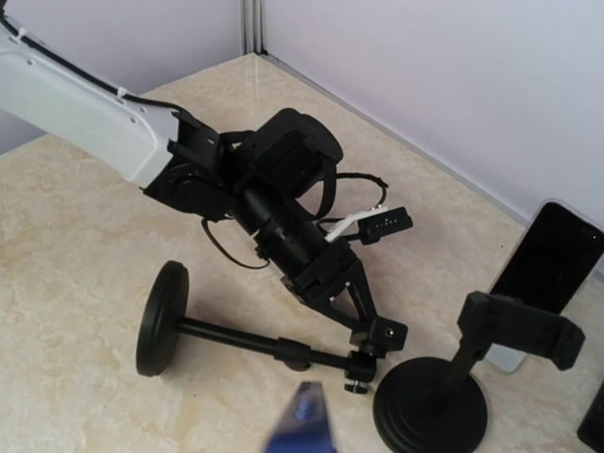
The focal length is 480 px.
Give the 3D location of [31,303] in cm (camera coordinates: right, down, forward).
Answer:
(-30.9, 8.9, 51.4)

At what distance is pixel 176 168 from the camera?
397mm

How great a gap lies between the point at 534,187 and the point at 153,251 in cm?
51.3

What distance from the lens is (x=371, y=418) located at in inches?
17.41

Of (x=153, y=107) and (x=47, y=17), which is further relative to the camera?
(x=47, y=17)

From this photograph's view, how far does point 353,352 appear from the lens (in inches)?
17.87

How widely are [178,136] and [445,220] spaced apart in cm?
37.9

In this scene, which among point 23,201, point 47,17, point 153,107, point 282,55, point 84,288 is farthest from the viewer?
point 282,55

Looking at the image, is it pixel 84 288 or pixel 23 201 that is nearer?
pixel 84 288

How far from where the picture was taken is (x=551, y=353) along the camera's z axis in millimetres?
269

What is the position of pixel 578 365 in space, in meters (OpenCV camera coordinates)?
(0.314, 0.155, 0.481)

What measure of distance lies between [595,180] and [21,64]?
2.041ft

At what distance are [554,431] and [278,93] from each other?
664 millimetres

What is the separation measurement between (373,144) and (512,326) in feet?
1.64

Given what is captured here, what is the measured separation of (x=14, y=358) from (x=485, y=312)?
1.535 feet

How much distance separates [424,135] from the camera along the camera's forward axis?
0.74 metres

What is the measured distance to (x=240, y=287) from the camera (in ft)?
1.78

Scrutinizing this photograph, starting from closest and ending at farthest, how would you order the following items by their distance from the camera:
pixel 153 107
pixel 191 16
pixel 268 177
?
pixel 153 107 → pixel 268 177 → pixel 191 16

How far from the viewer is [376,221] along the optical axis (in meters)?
0.48

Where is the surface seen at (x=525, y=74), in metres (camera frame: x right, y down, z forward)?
(0.287, -0.192, 0.557)

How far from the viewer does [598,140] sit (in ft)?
1.70

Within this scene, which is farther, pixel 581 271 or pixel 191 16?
pixel 191 16

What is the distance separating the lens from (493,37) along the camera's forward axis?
1.862 ft
